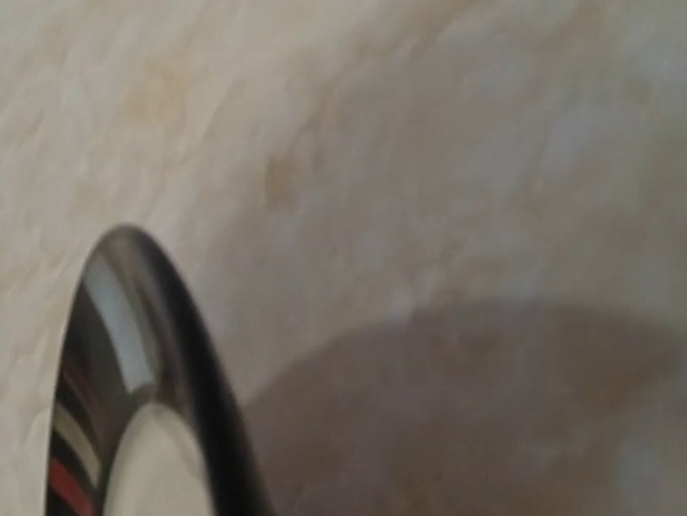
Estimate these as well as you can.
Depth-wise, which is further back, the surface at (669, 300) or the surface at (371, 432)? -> The surface at (371, 432).
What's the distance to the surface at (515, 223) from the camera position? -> 23.2 cm.
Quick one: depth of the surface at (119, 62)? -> 33.5 cm.
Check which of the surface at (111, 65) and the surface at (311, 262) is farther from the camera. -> The surface at (111, 65).
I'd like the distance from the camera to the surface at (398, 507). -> 22.8 cm.
